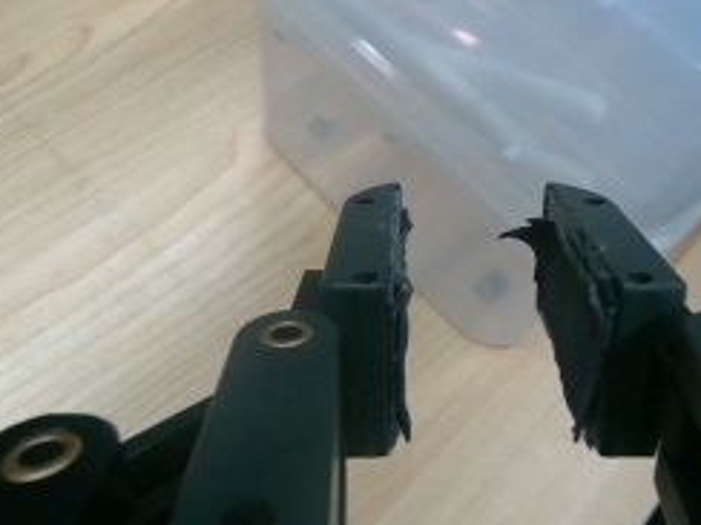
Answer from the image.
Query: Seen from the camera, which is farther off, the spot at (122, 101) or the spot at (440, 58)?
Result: The spot at (122, 101)
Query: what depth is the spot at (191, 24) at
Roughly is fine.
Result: 34 cm
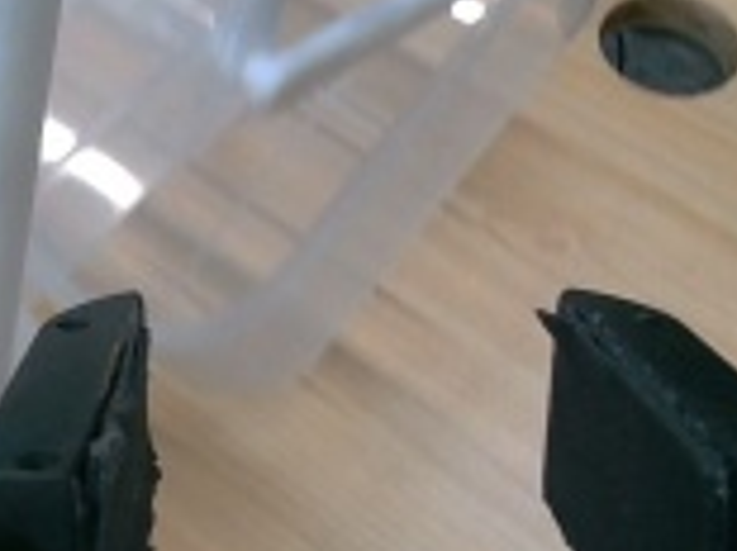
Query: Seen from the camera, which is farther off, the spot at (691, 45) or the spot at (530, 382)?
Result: The spot at (691, 45)
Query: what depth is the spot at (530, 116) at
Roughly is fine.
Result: 36 cm
